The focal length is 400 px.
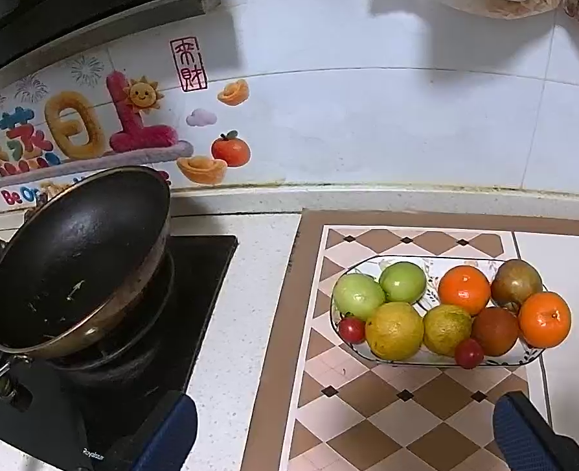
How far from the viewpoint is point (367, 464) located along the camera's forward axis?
0.342 m

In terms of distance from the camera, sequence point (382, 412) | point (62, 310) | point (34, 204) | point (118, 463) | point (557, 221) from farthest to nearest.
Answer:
point (34, 204), point (557, 221), point (62, 310), point (382, 412), point (118, 463)

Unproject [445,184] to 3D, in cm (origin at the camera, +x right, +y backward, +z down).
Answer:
(23.3, -56.4, -8.1)

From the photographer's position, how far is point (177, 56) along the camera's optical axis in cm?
49.5

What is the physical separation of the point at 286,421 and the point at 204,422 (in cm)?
9.5

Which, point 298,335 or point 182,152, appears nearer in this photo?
point 298,335

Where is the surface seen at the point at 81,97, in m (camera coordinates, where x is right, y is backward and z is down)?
(-0.343, -0.559, -0.230)

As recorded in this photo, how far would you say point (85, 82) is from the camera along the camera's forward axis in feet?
1.771

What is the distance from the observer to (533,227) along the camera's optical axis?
0.531 meters

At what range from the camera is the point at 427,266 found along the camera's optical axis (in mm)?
487

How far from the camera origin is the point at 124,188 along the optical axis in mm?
549

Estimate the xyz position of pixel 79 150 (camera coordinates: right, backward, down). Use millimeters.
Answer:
(-384, -641, -161)

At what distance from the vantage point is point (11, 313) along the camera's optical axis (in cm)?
44.7

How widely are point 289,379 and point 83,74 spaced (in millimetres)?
539

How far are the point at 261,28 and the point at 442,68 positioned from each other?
23.0 cm

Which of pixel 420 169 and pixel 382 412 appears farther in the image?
pixel 420 169

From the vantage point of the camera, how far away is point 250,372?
44.6 cm

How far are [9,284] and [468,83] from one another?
686 mm

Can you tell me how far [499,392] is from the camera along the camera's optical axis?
36.5 centimetres

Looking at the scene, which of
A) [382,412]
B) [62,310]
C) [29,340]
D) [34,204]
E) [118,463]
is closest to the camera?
[118,463]

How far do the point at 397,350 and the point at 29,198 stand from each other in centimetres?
82.2

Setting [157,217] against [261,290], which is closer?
[157,217]

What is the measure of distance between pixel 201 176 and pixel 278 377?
1.177 feet
